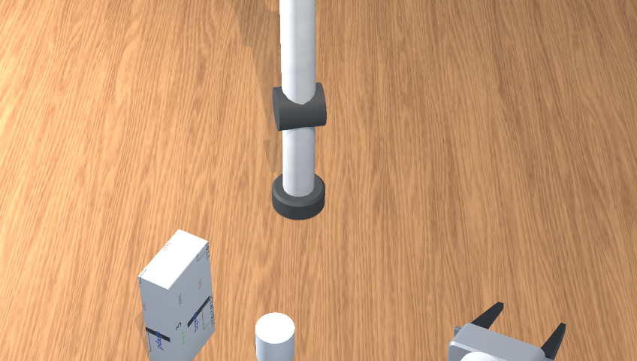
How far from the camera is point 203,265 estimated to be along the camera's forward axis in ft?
4.26

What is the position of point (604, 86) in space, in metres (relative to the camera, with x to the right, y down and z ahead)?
(0.478, -0.158, 1.791)

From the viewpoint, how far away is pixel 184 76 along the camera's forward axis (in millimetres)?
1790

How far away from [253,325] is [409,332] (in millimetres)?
205

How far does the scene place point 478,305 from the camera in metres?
1.44

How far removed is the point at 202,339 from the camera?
137.3cm

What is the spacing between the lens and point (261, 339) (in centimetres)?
133.0

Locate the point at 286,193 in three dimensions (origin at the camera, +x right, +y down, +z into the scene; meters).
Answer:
(-0.046, 0.019, 1.542)

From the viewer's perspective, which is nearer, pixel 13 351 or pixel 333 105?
pixel 13 351

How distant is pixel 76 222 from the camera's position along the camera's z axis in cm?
154.1

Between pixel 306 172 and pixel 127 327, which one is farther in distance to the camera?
pixel 306 172

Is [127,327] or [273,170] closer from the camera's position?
[127,327]

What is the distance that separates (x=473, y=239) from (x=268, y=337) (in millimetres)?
364

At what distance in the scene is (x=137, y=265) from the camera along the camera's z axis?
1.48 metres

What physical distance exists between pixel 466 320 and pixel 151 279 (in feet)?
1.44

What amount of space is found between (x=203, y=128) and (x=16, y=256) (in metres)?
0.36

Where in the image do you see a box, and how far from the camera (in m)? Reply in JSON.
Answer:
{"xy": [178, 298], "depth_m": 1.263}

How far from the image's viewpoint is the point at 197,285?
1.30 metres
